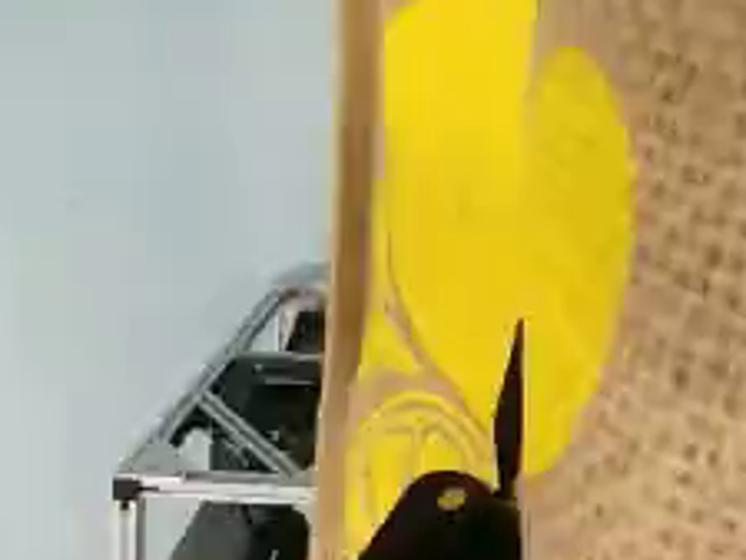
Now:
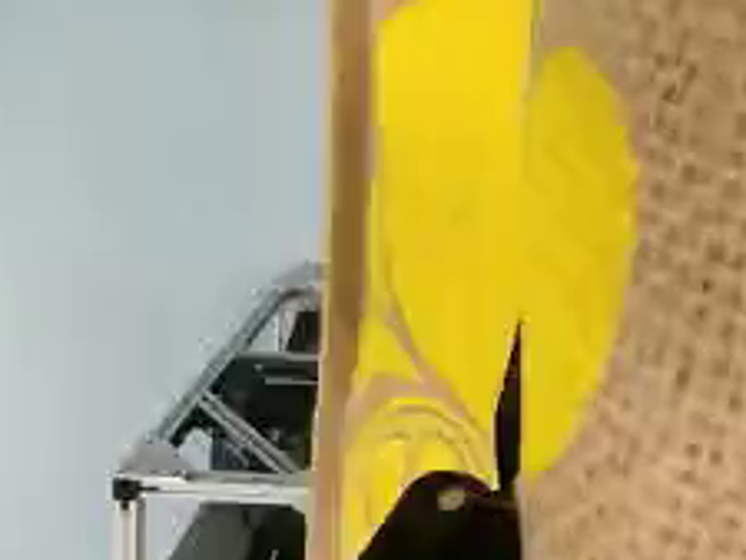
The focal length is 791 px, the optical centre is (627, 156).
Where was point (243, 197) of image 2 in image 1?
[210, 187]
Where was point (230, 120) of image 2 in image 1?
[187, 110]
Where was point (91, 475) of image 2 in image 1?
[91, 480]
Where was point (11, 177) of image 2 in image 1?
out of view
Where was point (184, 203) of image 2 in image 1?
[151, 199]
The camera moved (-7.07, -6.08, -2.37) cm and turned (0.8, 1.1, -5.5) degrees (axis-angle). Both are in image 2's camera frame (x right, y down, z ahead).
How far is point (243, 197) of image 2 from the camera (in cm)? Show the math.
Same point in image 1: (210, 187)
Lens distortion: small
Corrected for the turn = (210, 187) rotated by (-0.8, -1.1, 5.5) degrees = (189, 157)
Shift in x = 189 - 243 = -54 px
Pixels from centre = 189 - 627 = -438 px
Depth = (focal length * move right - pixels from centre * move ahead) / shift = (791 * (-7.07) - (-438) * (-2.37)) / (-54) = (-5592.37 - 1038.06) / (-54) = -6630.43 / (-54) = 122.8 cm
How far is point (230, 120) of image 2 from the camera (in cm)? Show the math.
Same point in image 1: (187, 110)
Lens distortion: small
Corrected for the turn = (187, 110) rotated by (-0.8, -1.1, 5.5) degrees = (173, 78)
Shift in x = 173 - 230 = -57 px
Pixels from centre = 173 - 627 = -454 px
Depth = (focal length * move right - pixels from centre * move ahead) / shift = (791 * (-7.07) - (-454) * (-2.37)) / (-57) = (-5592.37 - 1075.98) / (-57) = -6668.35 / (-57) = 117.0 cm
